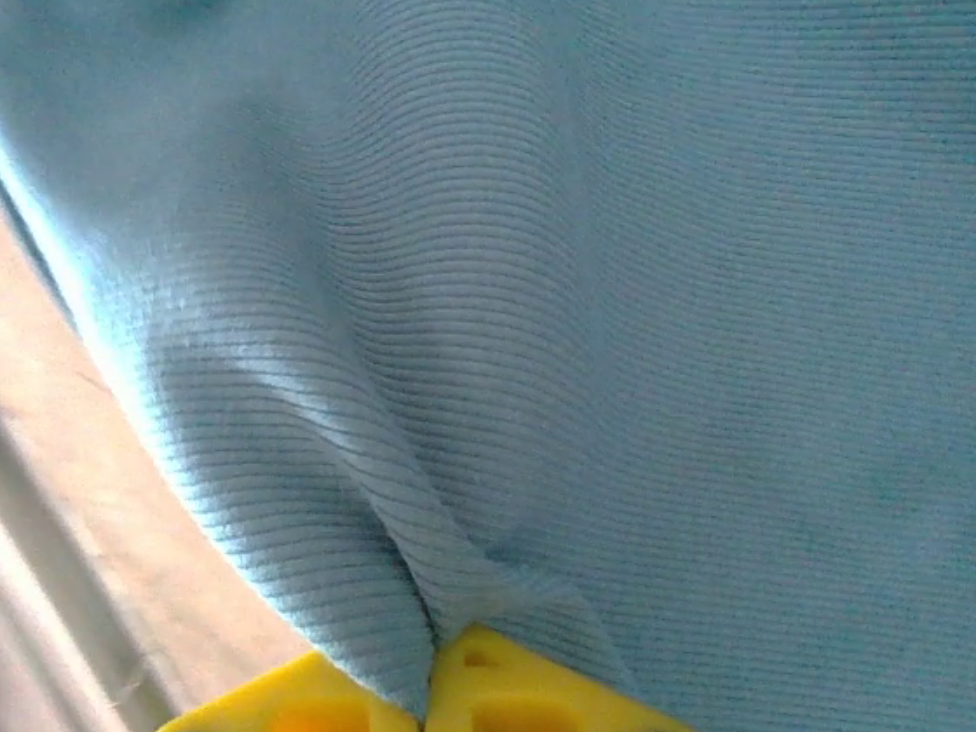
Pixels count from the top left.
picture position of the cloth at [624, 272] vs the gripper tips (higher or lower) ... Higher.
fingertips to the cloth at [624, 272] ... 3 inches.
